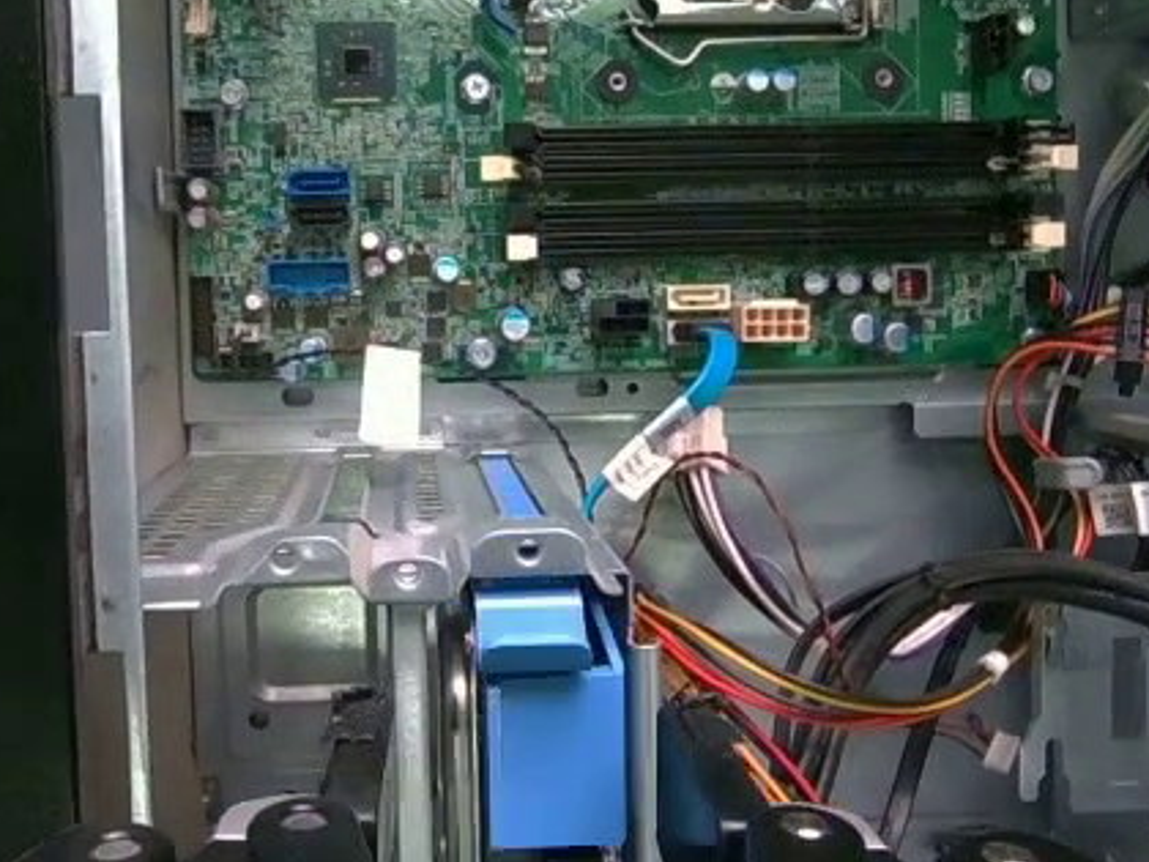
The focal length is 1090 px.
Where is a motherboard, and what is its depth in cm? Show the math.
Position in the image: (616, 12)
Opposite edges: (181, 20), (1057, 20)
Apparent span = 1057 - 181 = 876 px
Real span ≈ 24.2 cm
Depth = focal length * real span / apparent span = 1090 * 24.2 / 876 = 30.1 cm
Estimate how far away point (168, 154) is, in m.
0.28
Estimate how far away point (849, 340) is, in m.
0.30
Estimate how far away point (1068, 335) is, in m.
0.28
